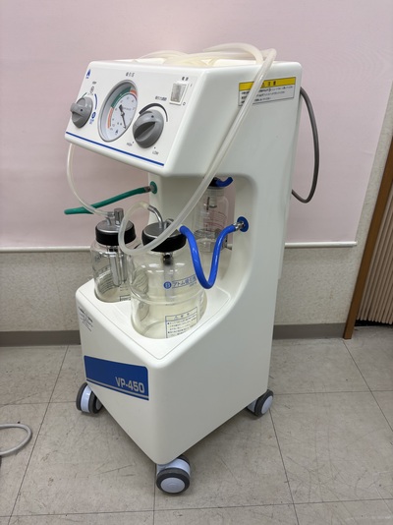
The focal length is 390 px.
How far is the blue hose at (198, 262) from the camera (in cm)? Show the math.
Edge pixels: (233, 224), (205, 289)
Real span ≈ 13.9 cm
Span in the image = √((233 − 205)² + (289 − 224)²) = 71 px
Distance = focal length × real span ÷ span in the image = 390 × 13.9 ÷ 71 = 76.4 cm
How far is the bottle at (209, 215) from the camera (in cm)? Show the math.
Edge pixels: (231, 178), (197, 242)
Real span ≈ 16.3 cm
Span in the image = √((231 − 197)² + (242 − 178)²) = 72 px
Distance = focal length × real span ÷ span in the image = 390 × 16.3 ÷ 72 = 88.3 cm
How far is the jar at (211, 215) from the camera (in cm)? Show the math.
Edge pixels: (230, 181), (197, 242)
Real span ≈ 15.8 cm
Span in the image = √((230 − 197)² + (242 − 181)²) = 69 px
Distance = focal length × real span ÷ span in the image = 390 × 15.8 ÷ 69 = 89.3 cm
